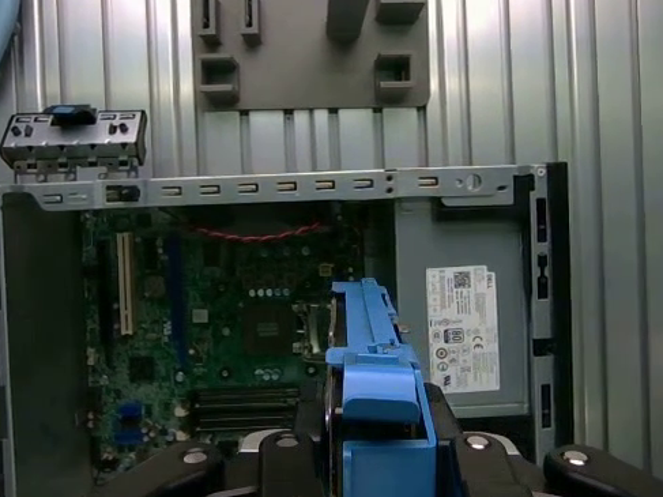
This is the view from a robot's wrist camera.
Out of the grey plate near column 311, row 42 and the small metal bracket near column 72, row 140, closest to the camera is the small metal bracket.
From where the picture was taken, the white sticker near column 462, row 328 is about 33 centimeters away.
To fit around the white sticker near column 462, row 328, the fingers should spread 4 centimeters.
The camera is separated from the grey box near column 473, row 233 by 33 centimeters.
